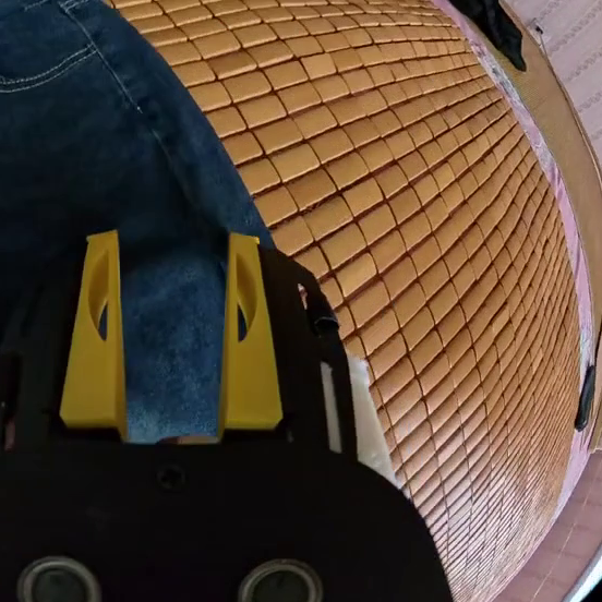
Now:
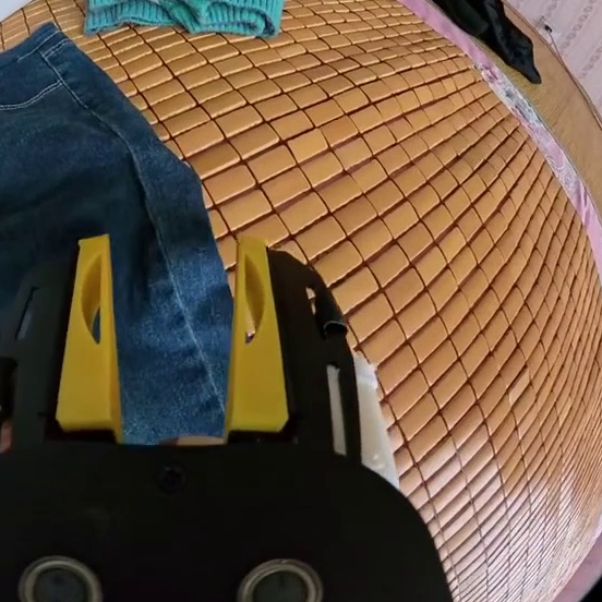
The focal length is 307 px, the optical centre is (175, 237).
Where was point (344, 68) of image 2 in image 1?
[349, 11]
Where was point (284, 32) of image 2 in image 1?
out of view
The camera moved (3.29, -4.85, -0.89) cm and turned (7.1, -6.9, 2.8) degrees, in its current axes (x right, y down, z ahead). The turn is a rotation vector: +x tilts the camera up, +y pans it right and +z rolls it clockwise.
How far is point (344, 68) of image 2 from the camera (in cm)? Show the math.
Same point in image 1: (349, 11)
Lens distortion: too large to triangulate
Depth by eye ≈ 26.4 cm
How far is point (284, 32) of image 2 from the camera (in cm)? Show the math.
Same point in image 1: out of view, so can't triangulate
Depth by eye ≈ 29.0 cm
